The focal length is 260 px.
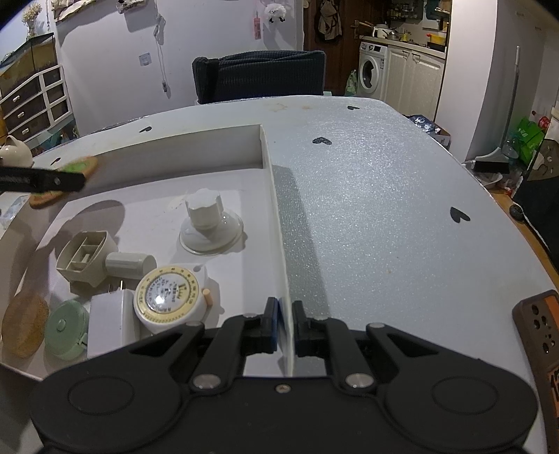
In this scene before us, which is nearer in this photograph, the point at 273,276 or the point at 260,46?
the point at 273,276

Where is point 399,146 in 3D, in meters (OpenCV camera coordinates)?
(0.166, -0.140, 0.338)

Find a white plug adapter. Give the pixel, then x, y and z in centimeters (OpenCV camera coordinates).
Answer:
(108, 324), at (-11.2, 5.2, 13.1)

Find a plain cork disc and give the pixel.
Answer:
[24,324]

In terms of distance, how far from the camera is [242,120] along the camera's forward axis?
410mm

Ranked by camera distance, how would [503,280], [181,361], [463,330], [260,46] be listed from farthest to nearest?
[260,46]
[503,280]
[463,330]
[181,361]

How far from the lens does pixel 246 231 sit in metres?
0.218

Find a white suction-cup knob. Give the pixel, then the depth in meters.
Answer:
(209,223), 0.195 meters

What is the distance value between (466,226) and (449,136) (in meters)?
1.561

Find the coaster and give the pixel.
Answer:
[79,167]

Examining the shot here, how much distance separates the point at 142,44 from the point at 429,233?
4.024ft

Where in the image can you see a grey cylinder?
(129, 265)

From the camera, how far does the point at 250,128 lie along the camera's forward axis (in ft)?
0.876

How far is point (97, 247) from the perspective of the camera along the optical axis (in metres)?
0.181

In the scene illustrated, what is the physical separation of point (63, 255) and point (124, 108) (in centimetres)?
112.8

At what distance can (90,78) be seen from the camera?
76.4 cm

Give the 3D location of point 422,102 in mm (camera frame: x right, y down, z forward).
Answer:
(1028, -1051, 1552)

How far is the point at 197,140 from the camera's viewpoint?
269 millimetres

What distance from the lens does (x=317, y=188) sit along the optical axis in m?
0.262

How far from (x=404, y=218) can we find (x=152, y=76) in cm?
116.9

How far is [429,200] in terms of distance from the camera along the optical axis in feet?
0.822

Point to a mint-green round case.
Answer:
[68,328]

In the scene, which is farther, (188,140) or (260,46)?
(260,46)
